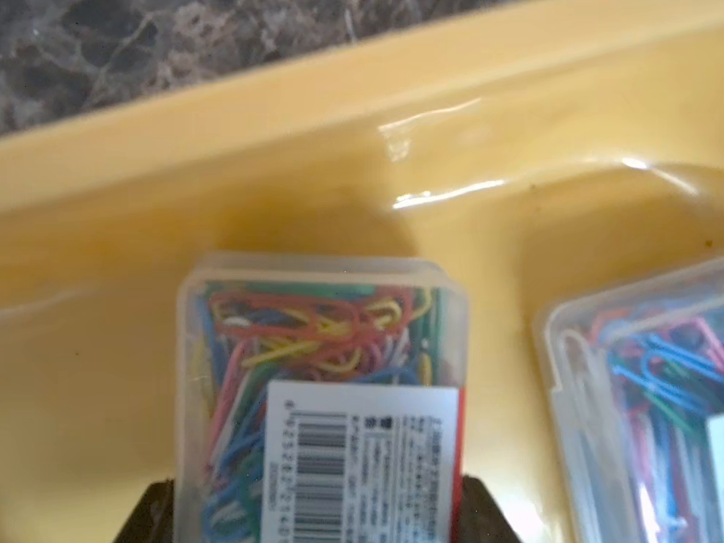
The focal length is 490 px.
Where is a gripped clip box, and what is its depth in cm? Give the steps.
Pixel: (320, 395)
Opposite edges: (177, 458), (458, 461)
Span in pixels = √((458 - 177)² + (461 - 458)²) = 281 px
Real span ≈ 4.6 cm
Distance from the camera = focal length · real span / span in pixels = 490 · 4.6 / 281 = 8.0 cm
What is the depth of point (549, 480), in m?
0.111
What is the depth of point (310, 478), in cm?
7.8
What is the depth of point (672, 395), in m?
0.088
